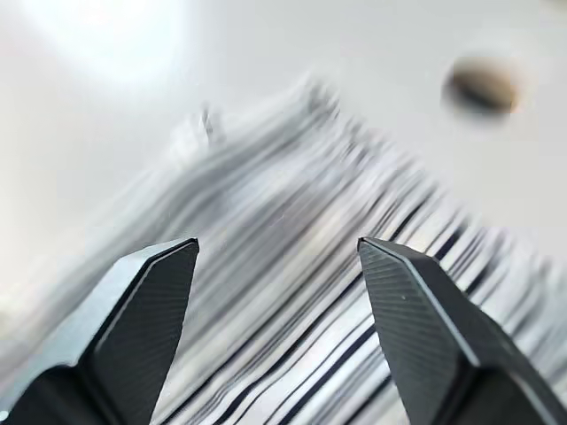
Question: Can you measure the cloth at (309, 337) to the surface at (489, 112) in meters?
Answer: 0.177 m.

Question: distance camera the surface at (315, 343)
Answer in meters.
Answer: 0.121 m.

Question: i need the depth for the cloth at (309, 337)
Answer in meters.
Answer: 0.123 m.

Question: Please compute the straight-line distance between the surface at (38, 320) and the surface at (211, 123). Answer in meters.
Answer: 0.141 m.

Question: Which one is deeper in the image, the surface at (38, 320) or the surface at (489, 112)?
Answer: The surface at (489, 112).

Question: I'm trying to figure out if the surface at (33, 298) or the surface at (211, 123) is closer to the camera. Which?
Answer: The surface at (33, 298).

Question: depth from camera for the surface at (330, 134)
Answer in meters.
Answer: 0.167 m.

